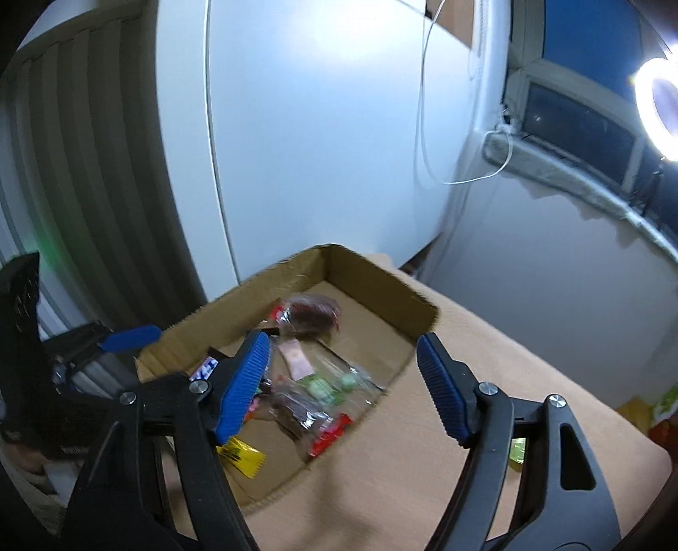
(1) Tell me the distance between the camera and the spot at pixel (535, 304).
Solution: approximately 58.8 cm
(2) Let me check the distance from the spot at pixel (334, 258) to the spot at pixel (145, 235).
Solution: approximately 24.6 cm
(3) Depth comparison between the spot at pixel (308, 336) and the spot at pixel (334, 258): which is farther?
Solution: the spot at pixel (334, 258)
